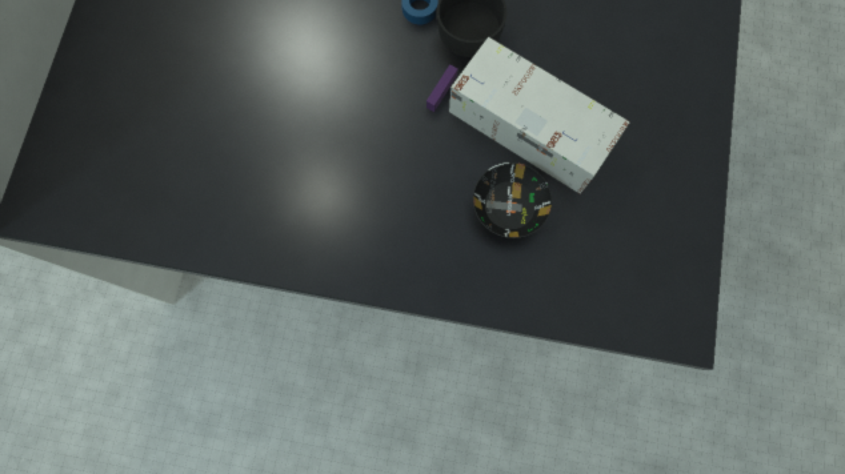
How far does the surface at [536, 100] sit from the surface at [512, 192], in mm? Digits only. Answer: 129
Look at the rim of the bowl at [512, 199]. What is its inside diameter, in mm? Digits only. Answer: 105
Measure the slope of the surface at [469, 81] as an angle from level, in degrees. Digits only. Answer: 0
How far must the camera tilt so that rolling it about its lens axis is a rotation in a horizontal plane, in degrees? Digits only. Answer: 15
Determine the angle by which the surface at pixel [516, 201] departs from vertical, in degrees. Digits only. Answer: 90
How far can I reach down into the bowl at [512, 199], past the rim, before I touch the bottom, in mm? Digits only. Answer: 25
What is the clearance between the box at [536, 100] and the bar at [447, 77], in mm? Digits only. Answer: 19
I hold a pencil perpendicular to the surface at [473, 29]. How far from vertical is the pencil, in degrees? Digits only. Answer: 0
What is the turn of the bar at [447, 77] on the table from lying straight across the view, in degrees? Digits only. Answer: 59
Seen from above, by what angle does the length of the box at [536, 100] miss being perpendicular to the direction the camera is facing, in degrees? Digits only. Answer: 35
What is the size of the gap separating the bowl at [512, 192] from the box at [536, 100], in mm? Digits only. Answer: 18
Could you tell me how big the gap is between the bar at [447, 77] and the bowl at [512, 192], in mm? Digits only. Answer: 126
